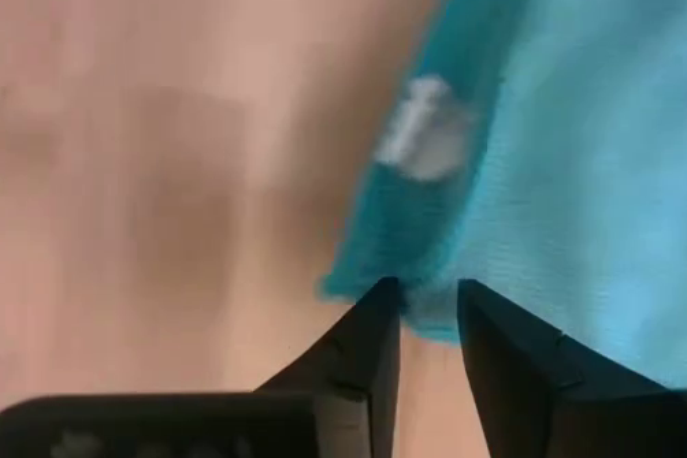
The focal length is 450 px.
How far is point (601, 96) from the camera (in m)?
0.115
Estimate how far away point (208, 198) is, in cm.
11.2
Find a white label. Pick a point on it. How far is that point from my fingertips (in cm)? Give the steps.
Where the fingertips would meet: pixel (441, 298), depth: about 10.9 cm
White label: pixel (427, 125), depth: about 11.0 cm
Ahead = object depth - fingertip depth = 11.0 - 10.9 = 0.1 cm
Right of the fingertips: about -0.3 cm
Down from the fingertips: about -4.3 cm
Total distance = sqrt(ahead^2 + right^2 + down^2) = sqrt(0.1^2 + (-0.3)^2 + (-4.3)^2) = 4.3 cm
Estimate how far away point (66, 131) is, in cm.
10.5
